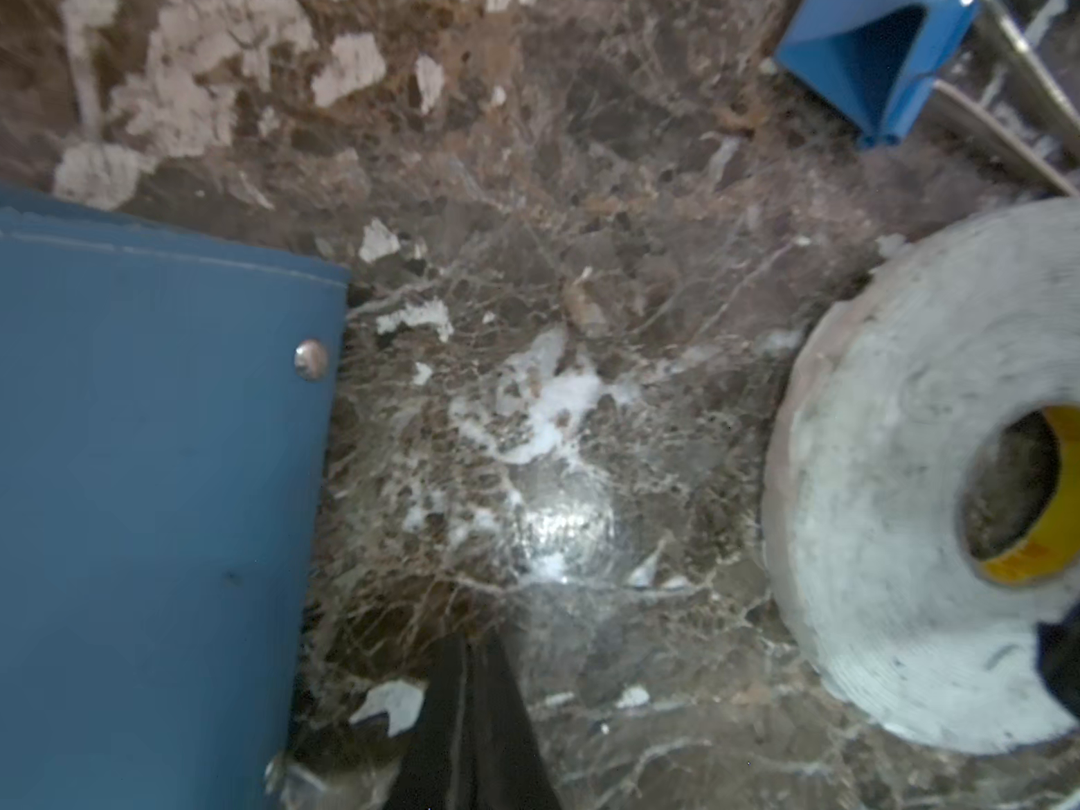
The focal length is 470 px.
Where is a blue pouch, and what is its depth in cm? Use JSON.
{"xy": [74, 482], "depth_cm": 7.1}
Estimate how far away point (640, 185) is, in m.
0.097
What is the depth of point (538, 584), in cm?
10.4
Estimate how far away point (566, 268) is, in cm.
9.7
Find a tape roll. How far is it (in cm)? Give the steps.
Pixel: (887, 447)
Endpoints: (956, 223), (956, 750)
Size in the image = 750 - 223 = 527 px
Real size ~ 11.5 cm
Depth = focal length * real size / size in the image = 470 * 11.5 / 527 = 10.3 cm
